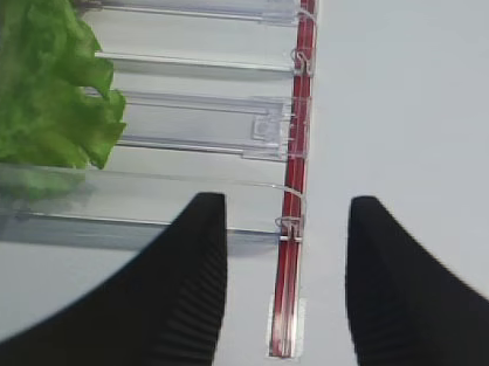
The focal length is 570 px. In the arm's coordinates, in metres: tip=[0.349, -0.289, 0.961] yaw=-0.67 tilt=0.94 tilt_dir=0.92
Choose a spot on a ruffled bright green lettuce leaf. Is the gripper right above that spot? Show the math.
Ruffled bright green lettuce leaf: at (43, 71)
Where the gripper would land: (301, 353)
Offset right in the image ≈ -0.114 m
Offset up in the image ≈ 0.107 m
Image right, in the arm's axes = (cos(yaw), sin(yaw)) = (cos(-0.67), sin(-0.67)) = (0.784, -0.621)
Image up, in the arm's axes = (-sin(yaw), cos(yaw)) = (0.621, 0.784)
Move = offset right × image right + offset up × image up = -0.114 × (0.784, -0.621) + 0.107 × (0.621, 0.784) = (-0.023, 0.155) m
New position = tip + move = (0.349, -0.289) + (-0.023, 0.155) = (0.326, -0.134) m
Distance to move = √((-0.023)² + 0.155²) = 0.157 m
Lined up (within 0.02 m)? 0.157 ≥ 0.02, so no
